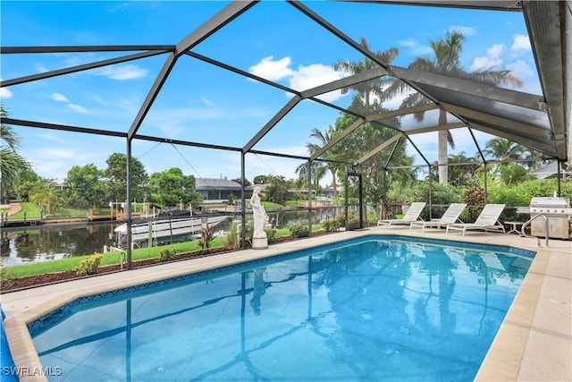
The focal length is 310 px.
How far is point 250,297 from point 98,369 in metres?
2.59

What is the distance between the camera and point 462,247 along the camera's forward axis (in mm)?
9281

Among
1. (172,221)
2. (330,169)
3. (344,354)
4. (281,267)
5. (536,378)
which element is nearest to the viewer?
(536,378)

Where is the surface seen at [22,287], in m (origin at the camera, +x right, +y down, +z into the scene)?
(-4.21, 1.54, 4.99)

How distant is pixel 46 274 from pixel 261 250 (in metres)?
4.55

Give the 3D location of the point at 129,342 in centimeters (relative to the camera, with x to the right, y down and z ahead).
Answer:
(-187, 180, 372)

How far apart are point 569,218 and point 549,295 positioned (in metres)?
7.04

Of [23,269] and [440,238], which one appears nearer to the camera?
[23,269]

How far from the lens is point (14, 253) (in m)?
5.36

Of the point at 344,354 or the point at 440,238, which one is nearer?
the point at 344,354

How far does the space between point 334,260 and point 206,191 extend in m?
9.62

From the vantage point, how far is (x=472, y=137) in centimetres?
1048

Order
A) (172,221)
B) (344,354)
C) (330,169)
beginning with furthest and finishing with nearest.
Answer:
1. (330,169)
2. (172,221)
3. (344,354)

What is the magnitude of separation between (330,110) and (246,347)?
774 cm

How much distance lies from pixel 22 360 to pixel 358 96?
7.55 m

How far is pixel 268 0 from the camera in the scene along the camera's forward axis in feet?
14.0

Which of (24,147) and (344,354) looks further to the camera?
(24,147)

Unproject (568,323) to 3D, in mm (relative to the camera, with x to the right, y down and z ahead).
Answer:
(3075, 1438, 3391)

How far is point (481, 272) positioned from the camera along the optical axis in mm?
6691

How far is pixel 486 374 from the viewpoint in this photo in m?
2.48

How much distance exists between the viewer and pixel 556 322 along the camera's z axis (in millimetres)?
3420

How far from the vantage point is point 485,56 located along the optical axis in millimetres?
3875

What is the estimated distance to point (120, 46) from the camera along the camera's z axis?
4.07m
